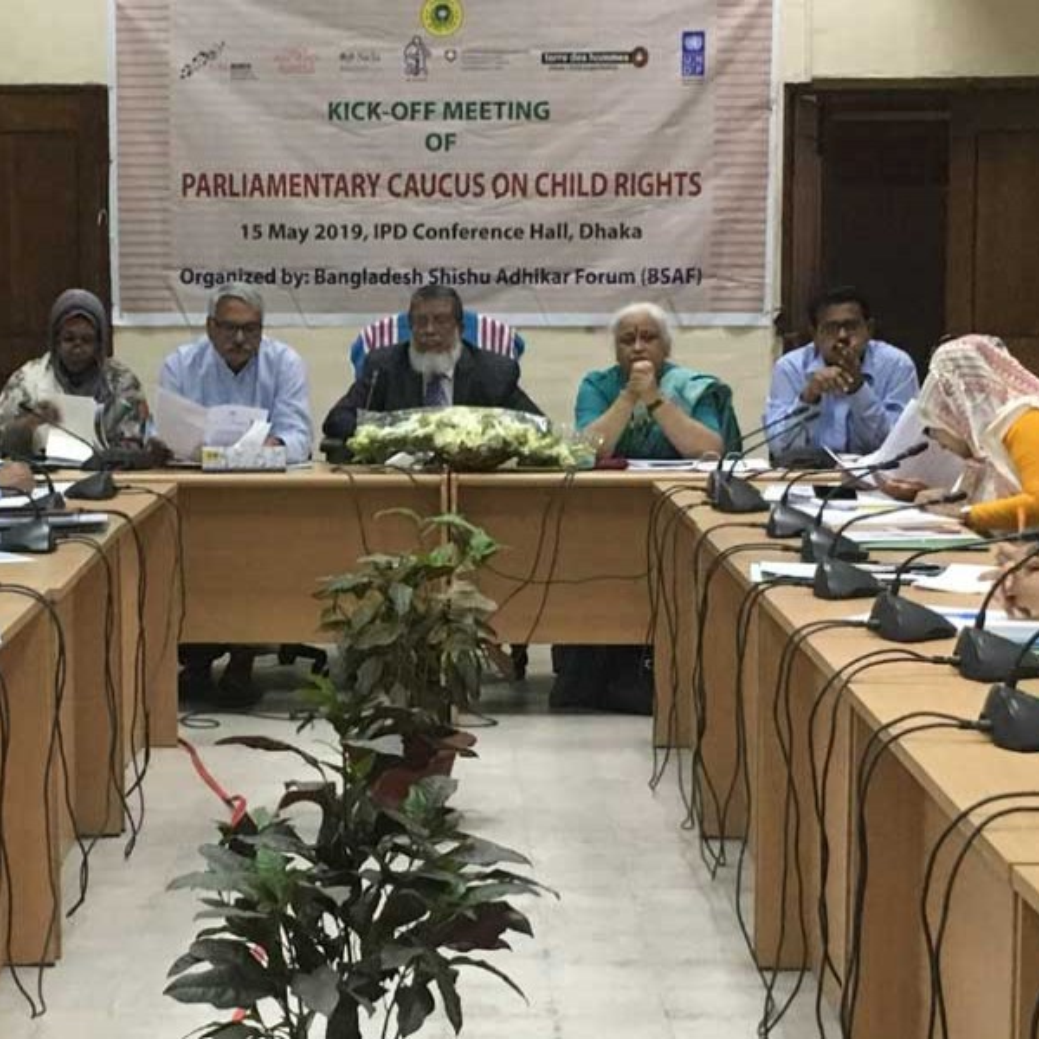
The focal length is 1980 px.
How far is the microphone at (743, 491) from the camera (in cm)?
471.1
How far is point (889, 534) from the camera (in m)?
3.299
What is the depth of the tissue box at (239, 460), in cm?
569.5
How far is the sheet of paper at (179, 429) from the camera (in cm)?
578.1
